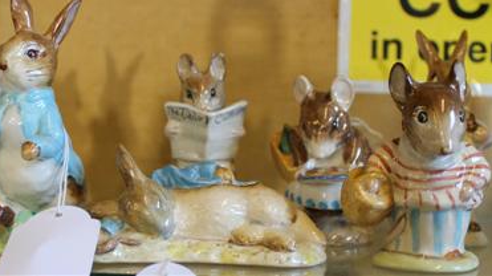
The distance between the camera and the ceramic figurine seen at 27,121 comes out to 51.8 cm.
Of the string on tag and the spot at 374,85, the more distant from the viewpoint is the spot at 374,85.
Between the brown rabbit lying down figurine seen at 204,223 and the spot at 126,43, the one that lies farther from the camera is the spot at 126,43.
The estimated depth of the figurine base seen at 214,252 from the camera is 50.2 cm.
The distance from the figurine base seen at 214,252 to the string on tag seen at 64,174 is 6.8 cm.
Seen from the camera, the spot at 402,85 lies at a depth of 49.8 cm.
